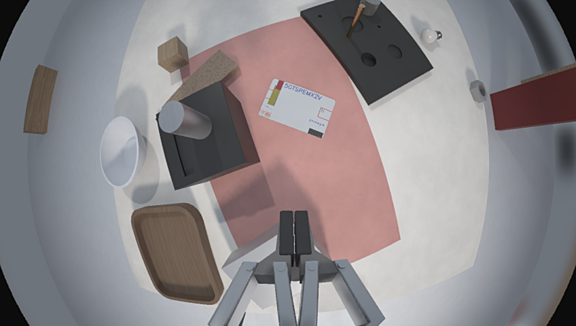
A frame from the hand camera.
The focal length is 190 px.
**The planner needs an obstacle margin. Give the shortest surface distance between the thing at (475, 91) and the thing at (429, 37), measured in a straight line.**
4.2 in.

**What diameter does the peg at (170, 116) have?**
0.9 in.

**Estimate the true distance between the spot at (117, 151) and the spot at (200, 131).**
9.1 in.

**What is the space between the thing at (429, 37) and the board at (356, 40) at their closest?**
1.0 in.

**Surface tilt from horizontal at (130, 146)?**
0°.

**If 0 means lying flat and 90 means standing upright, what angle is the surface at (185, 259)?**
0°.

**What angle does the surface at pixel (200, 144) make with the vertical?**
90°.

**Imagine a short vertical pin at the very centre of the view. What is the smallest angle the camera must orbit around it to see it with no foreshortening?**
89°.

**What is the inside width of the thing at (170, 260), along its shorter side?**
4.7 in.

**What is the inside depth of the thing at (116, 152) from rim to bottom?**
1.5 in.

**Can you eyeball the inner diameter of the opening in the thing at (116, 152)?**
3.9 in.

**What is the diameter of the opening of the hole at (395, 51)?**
1.0 in.

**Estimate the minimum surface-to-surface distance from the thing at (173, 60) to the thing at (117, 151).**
3.4 in.

